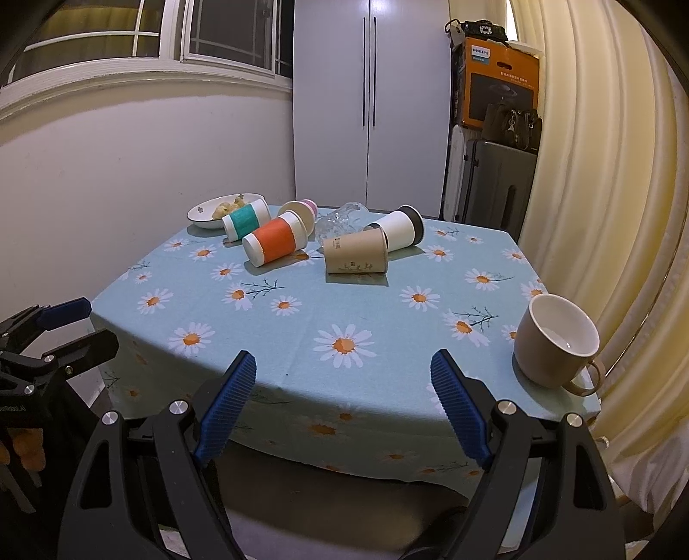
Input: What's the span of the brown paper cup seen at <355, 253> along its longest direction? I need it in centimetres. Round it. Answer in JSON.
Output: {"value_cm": 9}
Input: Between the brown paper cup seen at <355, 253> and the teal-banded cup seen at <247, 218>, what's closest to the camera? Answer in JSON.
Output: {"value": "brown paper cup"}
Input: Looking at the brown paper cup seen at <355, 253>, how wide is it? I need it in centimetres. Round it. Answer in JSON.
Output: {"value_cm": 6}
